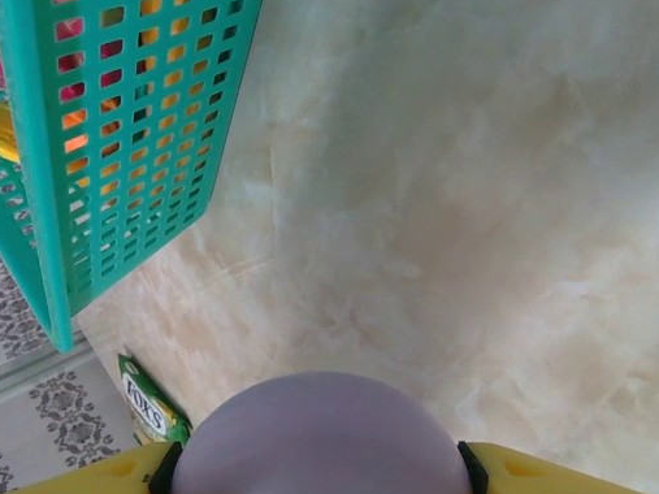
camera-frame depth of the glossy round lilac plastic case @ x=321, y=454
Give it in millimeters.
Roughly 70 mm from the viewpoint.

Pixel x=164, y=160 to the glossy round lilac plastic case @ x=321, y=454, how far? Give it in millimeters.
Straight line: 180 mm.

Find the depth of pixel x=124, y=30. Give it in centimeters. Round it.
Maybe 15 cm.

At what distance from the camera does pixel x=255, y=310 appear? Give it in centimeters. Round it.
It's about 31 cm away.

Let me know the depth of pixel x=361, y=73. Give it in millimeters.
Roughly 184 mm.

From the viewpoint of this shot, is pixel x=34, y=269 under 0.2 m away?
No

